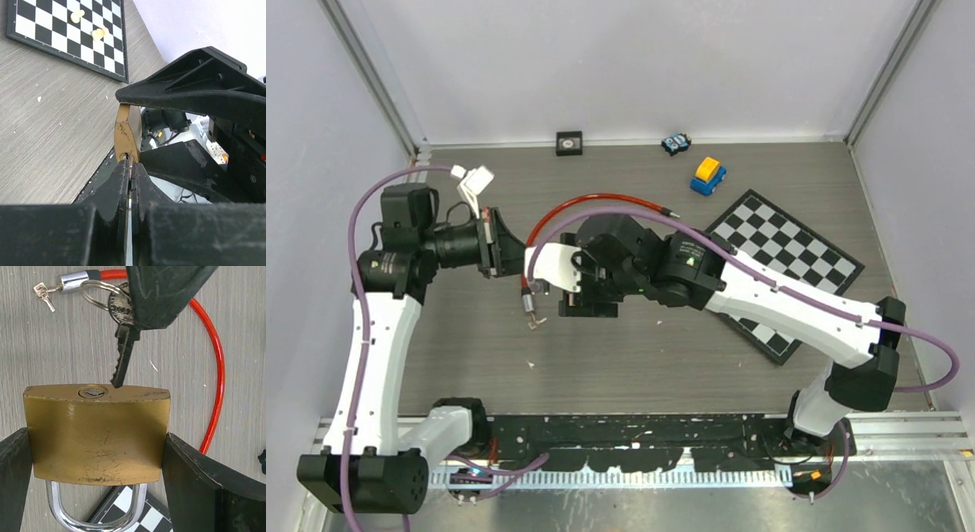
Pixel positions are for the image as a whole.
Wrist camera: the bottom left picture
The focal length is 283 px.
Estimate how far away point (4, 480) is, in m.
0.098
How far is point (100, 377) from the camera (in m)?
0.441
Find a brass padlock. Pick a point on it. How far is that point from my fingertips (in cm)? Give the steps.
Where the fingertips would meet: at (97, 434), depth ≈ 14.9 cm
Brass padlock: at (96, 437), depth ≈ 13.0 cm
Forward = object depth - fingertip depth = 13.0 - 14.9 = -1.9 cm
Right of the fingertips ≈ 0.0 cm
Down from the fingertips ≈ -0.1 cm
Total distance = √(forward² + right² + down²) = √((-1.9)² + 0.0² + (-0.1)²) = 1.9 cm
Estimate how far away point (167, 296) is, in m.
0.092
